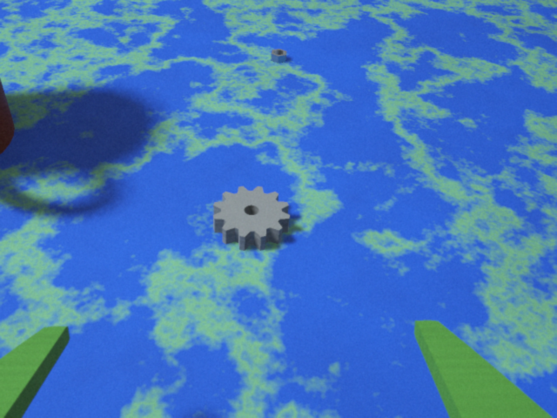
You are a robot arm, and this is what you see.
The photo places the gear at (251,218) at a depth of 0.236 meters.
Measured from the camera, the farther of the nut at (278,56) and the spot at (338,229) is the nut at (278,56).
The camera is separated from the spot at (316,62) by 0.365 meters.
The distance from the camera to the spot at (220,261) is 0.227 meters.
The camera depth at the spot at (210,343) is 0.198 meters.
